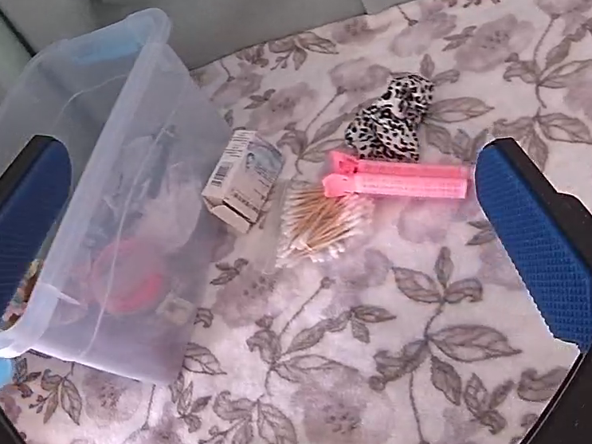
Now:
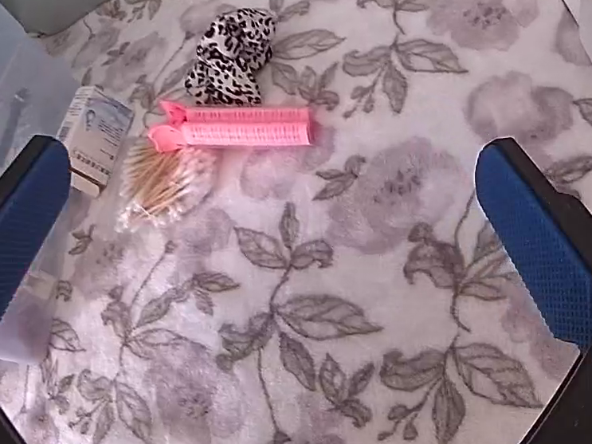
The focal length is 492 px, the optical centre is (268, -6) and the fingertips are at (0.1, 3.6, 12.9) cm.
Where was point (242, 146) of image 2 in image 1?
[404, 196]
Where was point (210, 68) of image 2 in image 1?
[380, 125]
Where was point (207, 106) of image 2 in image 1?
[372, 159]
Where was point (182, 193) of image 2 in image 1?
[346, 235]
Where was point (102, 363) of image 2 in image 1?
[245, 386]
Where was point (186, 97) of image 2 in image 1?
[347, 149]
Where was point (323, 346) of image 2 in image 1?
[470, 367]
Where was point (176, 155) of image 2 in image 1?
[340, 201]
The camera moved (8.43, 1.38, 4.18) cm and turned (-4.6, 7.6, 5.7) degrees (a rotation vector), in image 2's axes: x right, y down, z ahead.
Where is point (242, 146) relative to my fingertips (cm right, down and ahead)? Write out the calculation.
Match in image 1: (404, 196)
Lens distortion: too large to triangulate
Estimated depth ≈ 32.2 cm
Right of the camera ≈ -1.7 cm
Down from the camera ≈ 10.3 cm
Offset = (right, down, depth) − fingertips = (-1.7, 10.3, 32.2) − (0.1, 3.6, 12.9) = (-1.8, 6.7, 19.3) cm
If I closed now, would that point be between the fingertips? no
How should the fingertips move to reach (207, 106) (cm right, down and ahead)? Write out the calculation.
Match in image 1: (372, 159)
Lens distortion: too large to triangulate
Estimated depth ≈ 32.1 cm
Right of the camera ≈ -4.0 cm
Down from the camera ≈ 7.5 cm
Offset = (right, down, depth) − fingertips = (-4.0, 7.5, 32.1) − (0.1, 3.6, 12.9) = (-4.1, 3.9, 19.2) cm
If I closed now, would that point be between the fingertips? no
